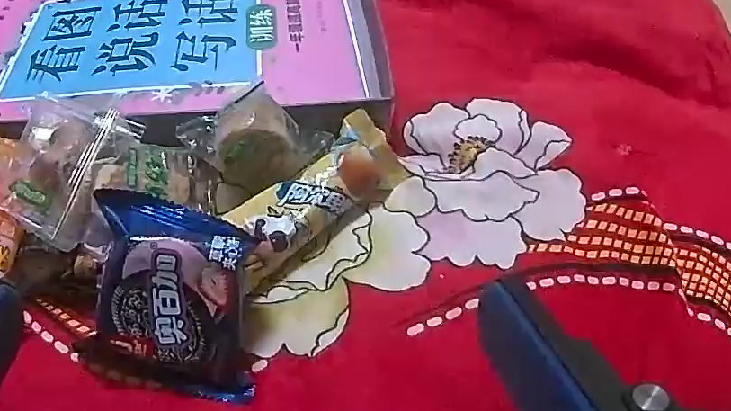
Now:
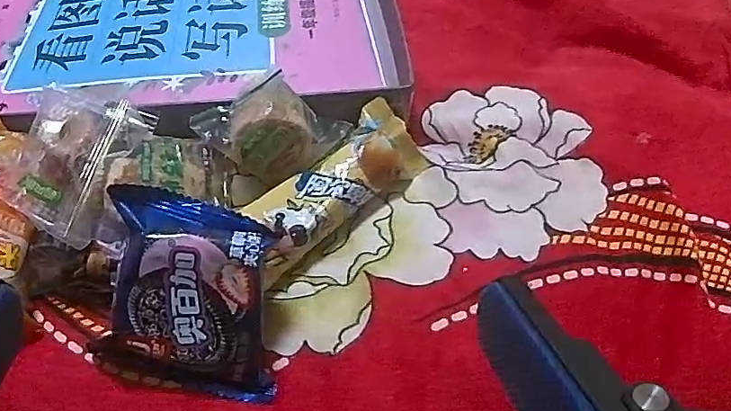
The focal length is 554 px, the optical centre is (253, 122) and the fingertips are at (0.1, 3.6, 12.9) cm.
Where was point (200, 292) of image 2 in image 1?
[181, 294]
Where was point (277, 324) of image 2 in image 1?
[256, 327]
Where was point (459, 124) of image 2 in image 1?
[440, 135]
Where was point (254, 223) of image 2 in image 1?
[235, 228]
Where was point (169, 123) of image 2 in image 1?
[156, 132]
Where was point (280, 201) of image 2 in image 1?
[261, 208]
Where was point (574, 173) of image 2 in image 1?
[552, 183]
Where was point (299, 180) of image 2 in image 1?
[280, 188]
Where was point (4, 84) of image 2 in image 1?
out of view
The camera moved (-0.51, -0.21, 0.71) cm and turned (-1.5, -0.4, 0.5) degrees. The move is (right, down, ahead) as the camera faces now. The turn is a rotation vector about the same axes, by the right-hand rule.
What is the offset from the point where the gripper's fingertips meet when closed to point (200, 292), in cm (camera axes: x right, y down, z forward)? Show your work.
In image 1: (181, 294)
Lens distortion: small
Corrected for the turn = (181, 294) rotated by (1.5, 0.4, -0.5) degrees = (187, 279)
Disparity in x = 187 - 200 = -13 px
Pixels from centre = 187 - 253 = -66 px
Depth = (focal length * move right - pixels from centre * move ahead) / disparity = (554 * (-0.51) - (-66) * 0.71) / (-13) = (-282.54 - (-46.86)) / (-13) = -235.68 / (-13) = 18.1 cm
Right of the camera: about -1.8 cm
Down from the camera: about 5.8 cm
Offset = (right, down, depth) - fingertips = (-1.8, 5.8, 18.1) - (0.1, 3.6, 12.9) = (-1.9, 2.2, 5.2) cm
If I closed now, would that point be between the fingertips? no
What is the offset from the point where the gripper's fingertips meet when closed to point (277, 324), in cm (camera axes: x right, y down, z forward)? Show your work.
In image 1: (256, 327)
Lens distortion: small
Corrected for the turn = (256, 327) rotated by (1.5, 0.4, -0.5) degrees = (262, 311)
Disparity in x = 262 - 277 = -15 px
Pixels from centre = 262 - 253 = 9 px
Depth = (focal length * move right - pixels from centre * move ahead) / disparity = (554 * (-0.51) - 9 * 0.71) / (-15) = (-282.54 - 6.39) / (-15) = -288.93 / (-15) = 19.3 cm
Right of the camera: about 0.9 cm
Down from the camera: about 7.4 cm
Offset = (right, down, depth) - fingertips = (0.9, 7.4, 19.3) - (0.1, 3.6, 12.9) = (0.8, 3.8, 6.4) cm
If I closed now, would that point be between the fingertips? no
